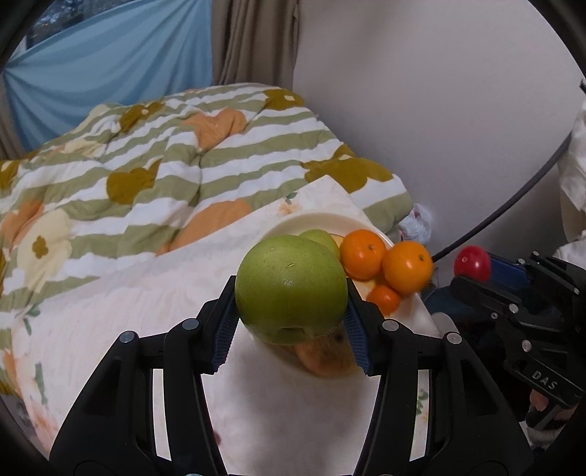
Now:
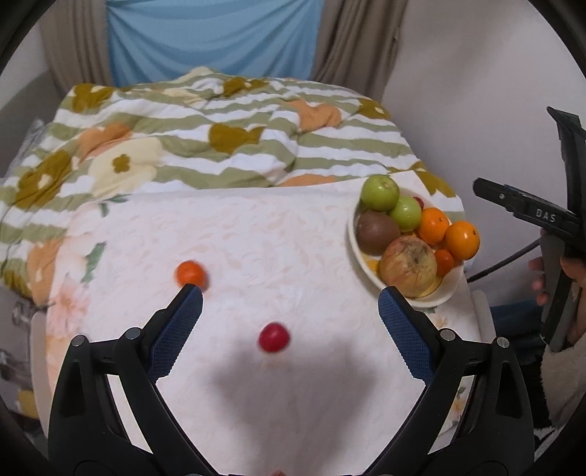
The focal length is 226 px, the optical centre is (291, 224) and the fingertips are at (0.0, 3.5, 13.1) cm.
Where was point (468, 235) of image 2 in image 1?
[412, 263]
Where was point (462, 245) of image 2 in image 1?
[406, 277]
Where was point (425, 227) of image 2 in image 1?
[350, 261]
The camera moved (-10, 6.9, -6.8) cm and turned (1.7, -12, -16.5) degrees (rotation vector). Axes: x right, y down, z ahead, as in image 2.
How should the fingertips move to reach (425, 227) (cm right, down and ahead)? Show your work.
In image 1: (350, 261)
Lens distortion: large, but it mostly cancels out here
Without the rotation = (350, 261) rotated by (-1.7, 12, 16.5) degrees = (389, 295)
Parallax in y = 295 − 227 = 68 px
Pixels from centre = 295 − 224 = 71 px
Depth = (focal length × move down − pixels from centre × move ahead) ÷ parallax = (226 × 6.9 − 71 × (-6.8)) ÷ 68 = (1559.4 − (-482.8)) ÷ 68 = 2042.2 ÷ 68 = 30.0 cm
Right of the camera ≈ 20.2 cm
Down from the camera ≈ 0.5 cm
From the fingertips = (right, down, depth) − fingertips = (20.2, 0.5, 30.0) − (0.0, 3.5, 13.1) = (20.2, -3.0, 16.9) cm
Between the fingers? no
